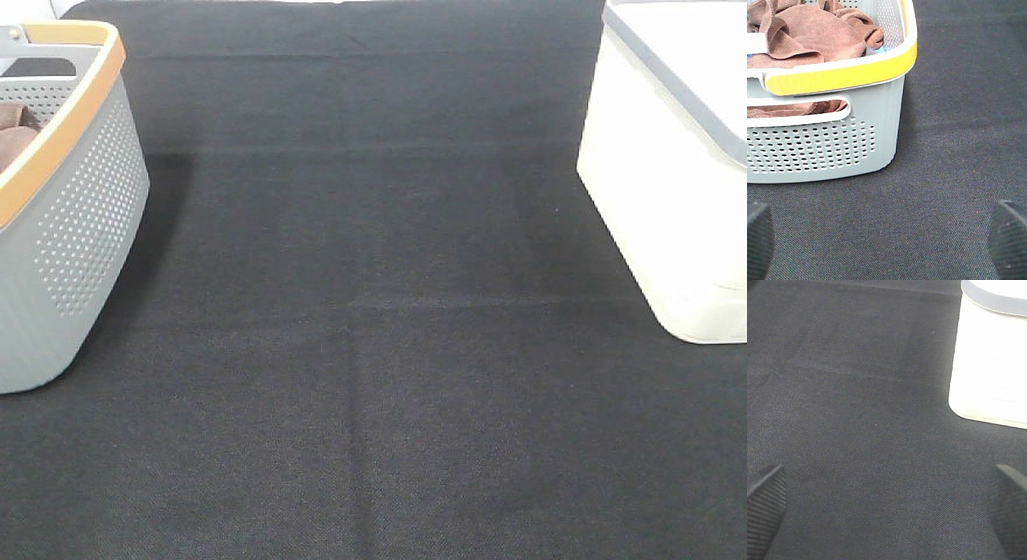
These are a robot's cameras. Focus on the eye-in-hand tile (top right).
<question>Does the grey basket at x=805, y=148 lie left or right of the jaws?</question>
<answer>left</answer>
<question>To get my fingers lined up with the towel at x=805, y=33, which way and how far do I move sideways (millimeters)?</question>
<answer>112 millimeters left</answer>
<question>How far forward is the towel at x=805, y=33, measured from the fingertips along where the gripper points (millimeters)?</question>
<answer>around 429 millimeters</answer>
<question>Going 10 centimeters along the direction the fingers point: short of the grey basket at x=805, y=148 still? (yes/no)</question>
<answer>yes</answer>
